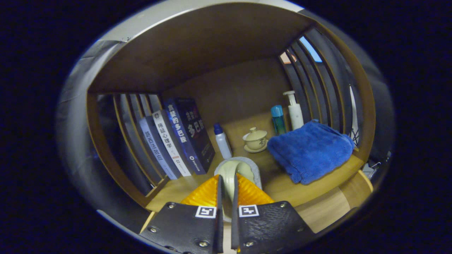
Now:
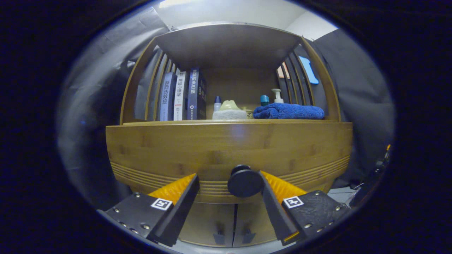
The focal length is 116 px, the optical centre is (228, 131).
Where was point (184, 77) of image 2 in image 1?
[163, 120]
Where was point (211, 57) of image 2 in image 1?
[183, 68]
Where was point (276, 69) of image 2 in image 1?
[278, 56]
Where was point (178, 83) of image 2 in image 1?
[160, 131]
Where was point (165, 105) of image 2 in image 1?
[162, 161]
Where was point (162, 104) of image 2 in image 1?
[159, 160]
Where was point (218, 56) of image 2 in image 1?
[191, 64]
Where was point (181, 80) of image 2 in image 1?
[161, 125]
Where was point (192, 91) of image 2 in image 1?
[182, 140]
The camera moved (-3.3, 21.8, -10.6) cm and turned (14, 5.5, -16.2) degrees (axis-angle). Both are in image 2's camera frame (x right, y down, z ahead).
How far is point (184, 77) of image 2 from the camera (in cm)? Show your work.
Same point in image 1: (163, 120)
Lens distortion: too large to triangulate
Depth ≈ 38.0 cm
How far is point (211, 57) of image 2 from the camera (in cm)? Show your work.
Same point in image 1: (183, 68)
Lens distortion: too large to triangulate
Depth ≈ 44.2 cm
